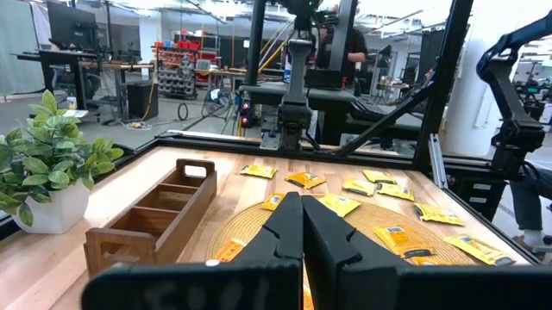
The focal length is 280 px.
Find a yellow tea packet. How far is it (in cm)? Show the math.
Position in the image: (435, 213)
Opposite edges: (416, 211), (458, 217)
Size in the image = sqrt((458 - 416)**2 + (217 - 211)**2) = 42 px
Physical size ~ 8.2 cm
Distance from the camera = focal length * physical size / size in the image = 280 * 8.2 / 42 = 54.7 cm
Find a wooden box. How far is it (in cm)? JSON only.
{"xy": [144, 237], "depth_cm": 29.7}
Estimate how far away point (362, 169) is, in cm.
76.5
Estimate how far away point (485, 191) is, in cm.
89.2
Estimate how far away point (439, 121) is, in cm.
73.3
